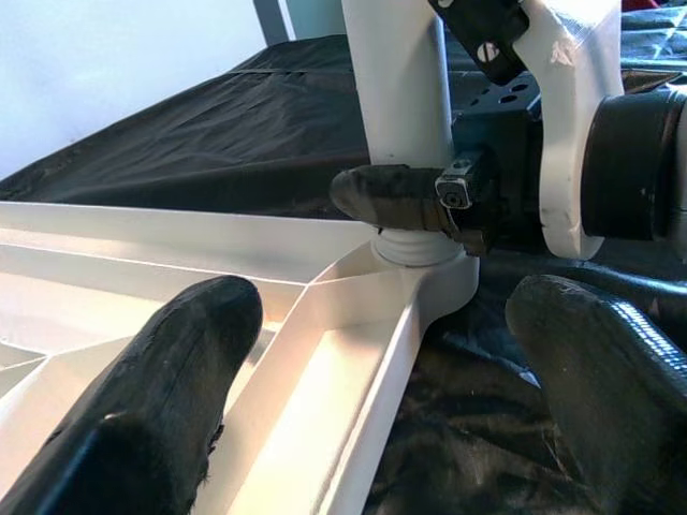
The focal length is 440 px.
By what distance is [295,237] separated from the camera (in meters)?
0.246

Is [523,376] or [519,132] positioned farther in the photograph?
[523,376]

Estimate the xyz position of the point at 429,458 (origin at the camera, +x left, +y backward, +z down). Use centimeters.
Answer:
(-2.8, -15.2, 7.0)

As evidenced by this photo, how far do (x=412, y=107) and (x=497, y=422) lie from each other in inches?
4.70

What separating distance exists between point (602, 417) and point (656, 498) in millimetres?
13

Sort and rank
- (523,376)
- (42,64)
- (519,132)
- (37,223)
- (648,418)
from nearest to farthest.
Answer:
(648,418)
(519,132)
(523,376)
(37,223)
(42,64)

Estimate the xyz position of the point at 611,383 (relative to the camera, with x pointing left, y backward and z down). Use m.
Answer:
(-0.041, -0.068, 0.020)

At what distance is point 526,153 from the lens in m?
0.140

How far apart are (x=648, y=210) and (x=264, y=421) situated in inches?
5.77

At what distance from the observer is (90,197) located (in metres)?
0.407

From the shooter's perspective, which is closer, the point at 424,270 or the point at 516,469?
the point at 516,469

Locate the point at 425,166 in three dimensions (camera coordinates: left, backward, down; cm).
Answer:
(-3.1, -17.4, -3.7)

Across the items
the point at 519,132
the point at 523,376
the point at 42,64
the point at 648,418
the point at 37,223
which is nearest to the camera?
the point at 648,418

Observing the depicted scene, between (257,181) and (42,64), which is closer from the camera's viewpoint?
(257,181)

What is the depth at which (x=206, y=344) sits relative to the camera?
0.246 feet

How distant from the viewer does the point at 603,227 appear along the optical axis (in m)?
0.136

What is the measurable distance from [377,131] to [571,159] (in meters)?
0.076

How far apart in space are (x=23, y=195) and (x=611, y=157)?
21.95 inches

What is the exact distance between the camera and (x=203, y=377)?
73mm

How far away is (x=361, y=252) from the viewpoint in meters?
0.212

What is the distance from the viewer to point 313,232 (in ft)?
0.786

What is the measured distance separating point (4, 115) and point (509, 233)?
61.6 centimetres

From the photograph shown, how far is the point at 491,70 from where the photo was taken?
0.131 meters
